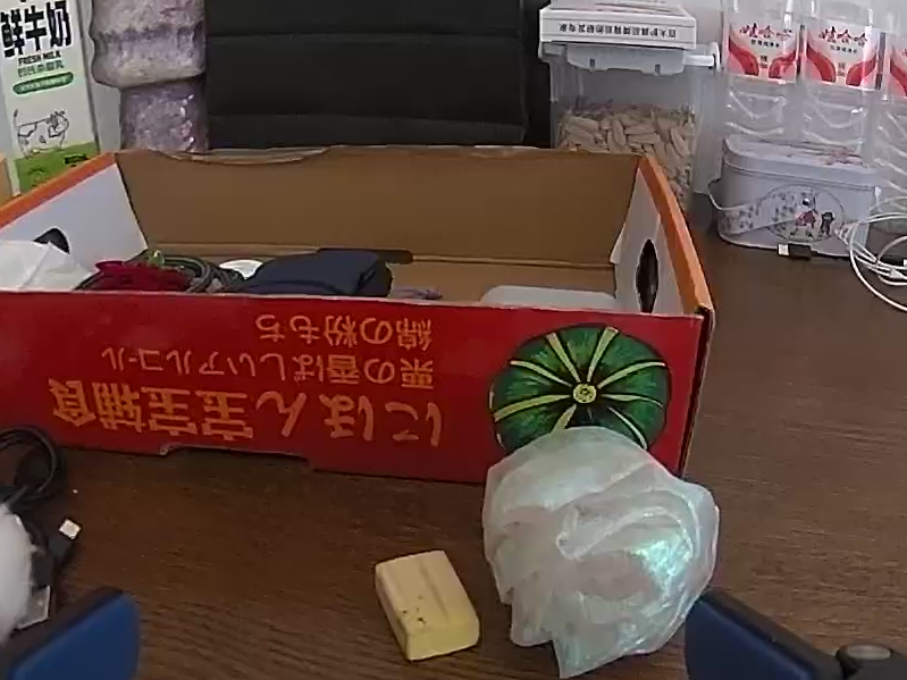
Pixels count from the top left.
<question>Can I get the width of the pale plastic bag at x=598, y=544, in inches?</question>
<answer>2.3 in</answer>
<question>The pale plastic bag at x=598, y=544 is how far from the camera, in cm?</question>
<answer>19.5 cm</answer>
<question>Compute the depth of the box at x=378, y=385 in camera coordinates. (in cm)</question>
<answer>28.5 cm</answer>
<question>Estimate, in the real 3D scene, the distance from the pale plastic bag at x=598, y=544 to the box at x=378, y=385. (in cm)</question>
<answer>11.3 cm</answer>
